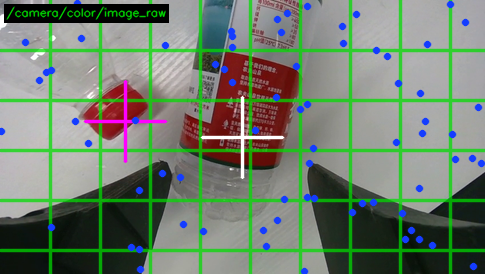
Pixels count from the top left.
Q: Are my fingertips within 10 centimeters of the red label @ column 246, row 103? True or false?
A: True
